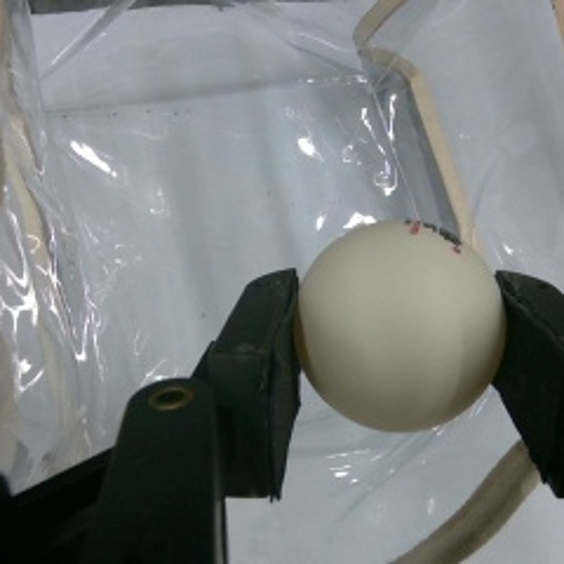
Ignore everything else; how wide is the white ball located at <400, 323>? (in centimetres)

Probably around 3.6 cm.

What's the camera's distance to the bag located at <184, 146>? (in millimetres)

Close to 303 mm.

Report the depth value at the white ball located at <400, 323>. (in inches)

It's about 3.2 in away.

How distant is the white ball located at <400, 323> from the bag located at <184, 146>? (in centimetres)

Looks like 26.1 cm.

